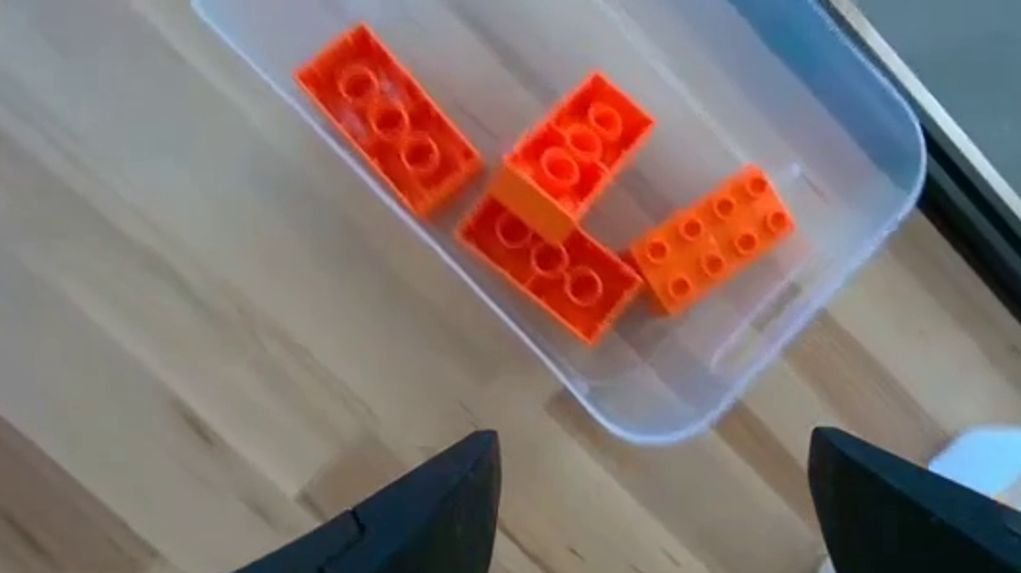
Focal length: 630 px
> What width must the gripper clear to close on the orange brick @ [729, 229]? Roughly is fine. Spell it out.
Three centimetres.
> How wide is the orange block @ [356, 83] from the gripper's point of view? Roughly is fine. Spell it out.
Three centimetres.
> How long is the orange brick @ [729, 229] in reality? Roughly is fine. Spell it out.
Seven centimetres.
